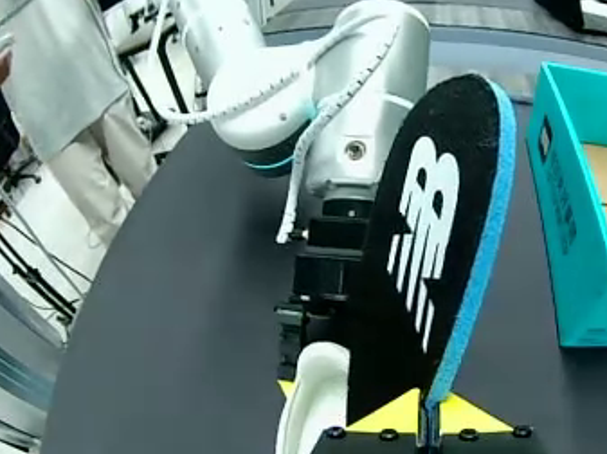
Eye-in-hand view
Q: So how far away from us is pixel <535, 44> in this picture, in centimeters?
A: 84.0 cm
Q: what's the real distance pixel <224, 366> to pixel <535, 44>
Measure in centimeters.
A: 108.5 cm
Q: What's the straight distance from pixel <155, 408> over to pixel <301, 276>, in centimeters?
A: 27.0 cm
Q: which one closer to camera, pixel <155, 408> or pixel <135, 74>?
A: Pixel <155, 408>
Q: I want to know how far pixel <559, 18> is from the camera. Measure in centimeters.
A: 88.7 cm
Q: Which of pixel <247, 256> and pixel <301, 276> is the camera farther from?
A: Pixel <247, 256>
Q: What's the depth of pixel <224, 366> in this frame, in centimeters?
A: 39.8 cm
Q: For the log: distance between pixel <247, 256> and pixel <559, 18>, in centimeters?
A: 118.3 cm
